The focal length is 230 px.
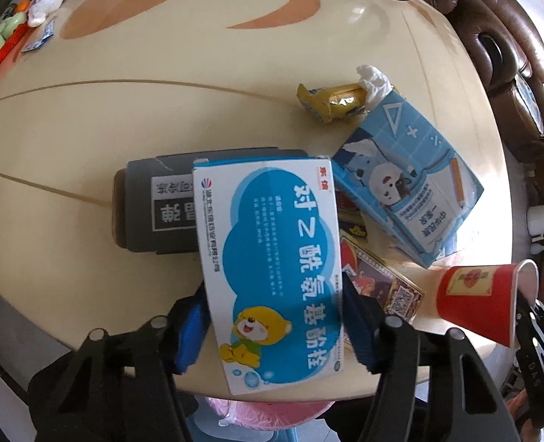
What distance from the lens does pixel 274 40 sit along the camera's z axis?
16.1 cm

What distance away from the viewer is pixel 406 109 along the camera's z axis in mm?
98

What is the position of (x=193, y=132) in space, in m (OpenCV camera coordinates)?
(-0.053, -0.059, 0.140)

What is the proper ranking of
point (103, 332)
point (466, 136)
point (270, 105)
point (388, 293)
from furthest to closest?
point (466, 136), point (270, 105), point (388, 293), point (103, 332)

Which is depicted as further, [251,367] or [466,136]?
[466,136]

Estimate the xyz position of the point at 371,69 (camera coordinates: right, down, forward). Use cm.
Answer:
(6.8, -10.6, 12.4)

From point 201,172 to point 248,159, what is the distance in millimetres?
20

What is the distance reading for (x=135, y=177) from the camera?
10.2 cm

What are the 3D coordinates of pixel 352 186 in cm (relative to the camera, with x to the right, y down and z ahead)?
(4.0, -1.8, 10.9)

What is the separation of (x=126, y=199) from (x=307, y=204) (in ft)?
0.293

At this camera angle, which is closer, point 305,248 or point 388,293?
point 305,248

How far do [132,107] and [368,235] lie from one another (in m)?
0.189

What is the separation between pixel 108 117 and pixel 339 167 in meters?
0.169

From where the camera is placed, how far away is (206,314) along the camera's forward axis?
93mm

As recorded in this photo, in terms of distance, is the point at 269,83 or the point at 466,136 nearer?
the point at 269,83

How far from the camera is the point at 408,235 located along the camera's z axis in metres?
0.105

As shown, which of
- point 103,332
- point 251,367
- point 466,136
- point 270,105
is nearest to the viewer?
point 103,332

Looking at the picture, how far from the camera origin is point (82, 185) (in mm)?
122

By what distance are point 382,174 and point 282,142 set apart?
0.237ft

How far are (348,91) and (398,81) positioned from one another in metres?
0.110

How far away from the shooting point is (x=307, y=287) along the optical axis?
0.304ft

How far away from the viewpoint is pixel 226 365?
0.088 meters

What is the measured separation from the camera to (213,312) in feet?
0.285
